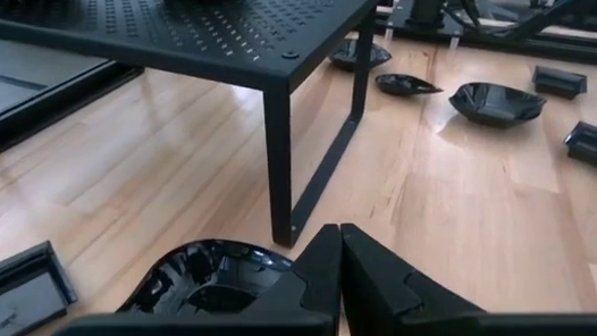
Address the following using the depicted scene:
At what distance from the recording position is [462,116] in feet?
1.40

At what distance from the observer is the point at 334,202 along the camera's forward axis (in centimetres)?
31.0

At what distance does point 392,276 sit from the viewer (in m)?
0.07

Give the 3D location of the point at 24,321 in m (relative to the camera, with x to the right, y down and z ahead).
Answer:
(-0.163, 0.092, 0.219)

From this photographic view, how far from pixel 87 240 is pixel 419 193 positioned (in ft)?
0.88

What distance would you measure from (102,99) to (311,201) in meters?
0.31

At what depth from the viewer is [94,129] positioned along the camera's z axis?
0.40 metres

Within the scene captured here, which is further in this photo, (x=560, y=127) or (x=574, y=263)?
(x=560, y=127)

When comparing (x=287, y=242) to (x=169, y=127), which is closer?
(x=287, y=242)

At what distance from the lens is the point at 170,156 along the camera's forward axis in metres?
0.36

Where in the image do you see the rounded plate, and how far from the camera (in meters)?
(215,284), 0.214 meters

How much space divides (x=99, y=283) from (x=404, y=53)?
0.52m

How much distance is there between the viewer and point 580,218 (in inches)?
11.64

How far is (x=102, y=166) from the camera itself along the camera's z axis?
13.70 inches

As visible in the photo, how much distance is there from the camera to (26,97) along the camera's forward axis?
416mm

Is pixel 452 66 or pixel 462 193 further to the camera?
pixel 452 66

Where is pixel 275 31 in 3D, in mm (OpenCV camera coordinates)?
(-14, -84, 230)

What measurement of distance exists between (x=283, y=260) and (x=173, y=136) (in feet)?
0.75
